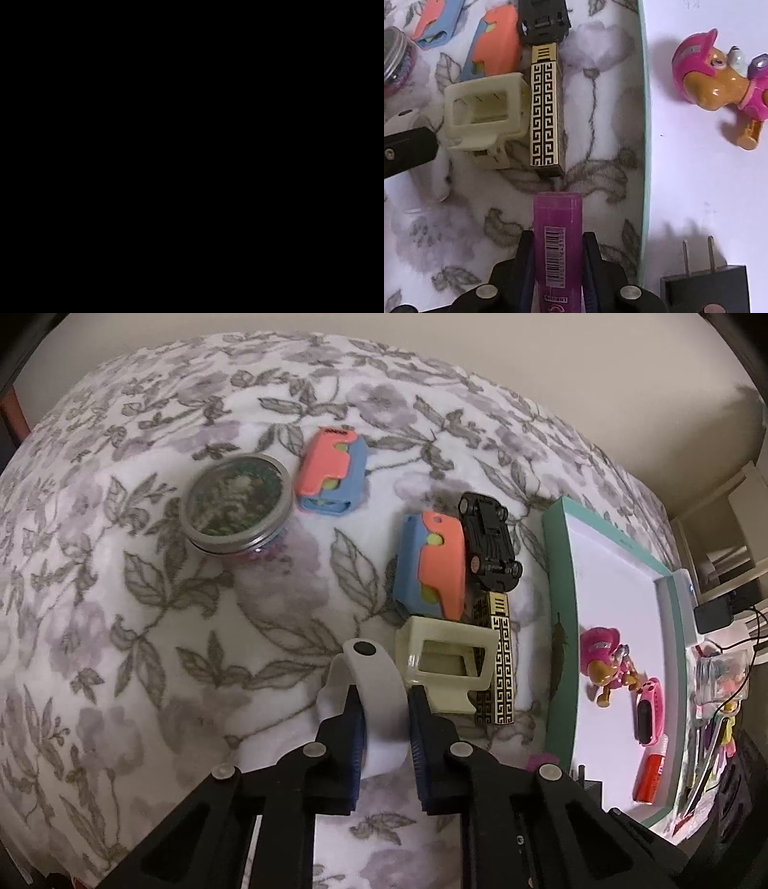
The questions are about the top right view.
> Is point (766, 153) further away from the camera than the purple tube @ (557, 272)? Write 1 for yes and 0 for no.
1
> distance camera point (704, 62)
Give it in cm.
11.7
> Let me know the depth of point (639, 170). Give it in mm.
145
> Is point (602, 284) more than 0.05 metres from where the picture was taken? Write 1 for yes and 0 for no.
1
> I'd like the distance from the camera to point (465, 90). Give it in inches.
5.9
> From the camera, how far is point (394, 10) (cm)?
26.8
